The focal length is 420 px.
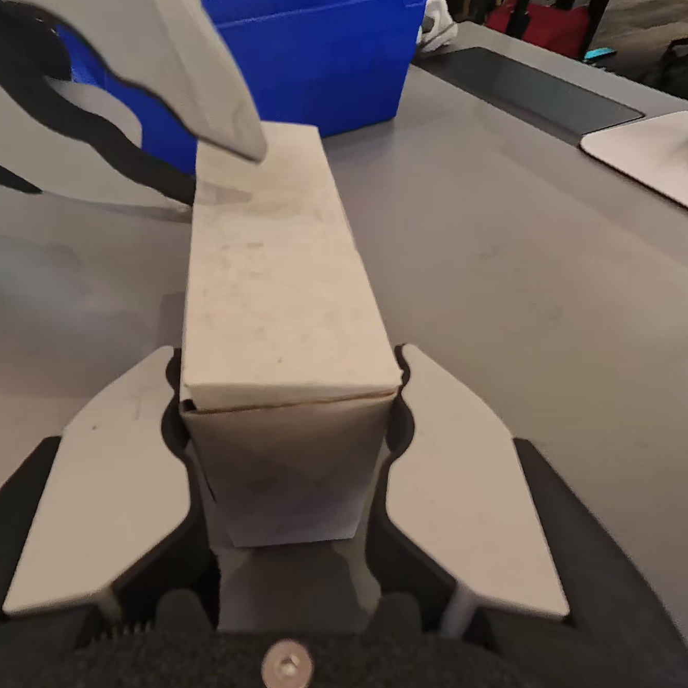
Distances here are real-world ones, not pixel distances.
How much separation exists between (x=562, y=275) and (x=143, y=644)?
32.1cm

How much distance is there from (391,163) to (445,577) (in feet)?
1.30

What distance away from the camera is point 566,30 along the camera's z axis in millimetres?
2264

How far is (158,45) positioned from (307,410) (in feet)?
0.31

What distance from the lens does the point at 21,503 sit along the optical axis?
0.07 meters

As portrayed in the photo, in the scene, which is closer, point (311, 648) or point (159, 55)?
point (311, 648)

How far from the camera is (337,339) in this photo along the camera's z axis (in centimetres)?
10.6

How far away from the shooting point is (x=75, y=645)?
0.155 feet

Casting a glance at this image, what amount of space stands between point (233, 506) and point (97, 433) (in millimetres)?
63

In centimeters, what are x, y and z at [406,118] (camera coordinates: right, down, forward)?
(6.0, -23.1, 47.0)

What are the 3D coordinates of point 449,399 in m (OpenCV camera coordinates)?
(0.025, 0.014, 0.104)

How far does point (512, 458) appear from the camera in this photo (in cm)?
8.7

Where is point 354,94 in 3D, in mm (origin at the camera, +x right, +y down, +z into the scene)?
(5, -229, 415)

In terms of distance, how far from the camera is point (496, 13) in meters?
2.09

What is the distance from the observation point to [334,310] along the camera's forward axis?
0.11 meters

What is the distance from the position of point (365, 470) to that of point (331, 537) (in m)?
0.05

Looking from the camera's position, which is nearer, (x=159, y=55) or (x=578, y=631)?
(x=578, y=631)

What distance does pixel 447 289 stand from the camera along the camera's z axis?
0.29 meters

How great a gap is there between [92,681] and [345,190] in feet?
1.21

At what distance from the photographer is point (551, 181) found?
1.285ft
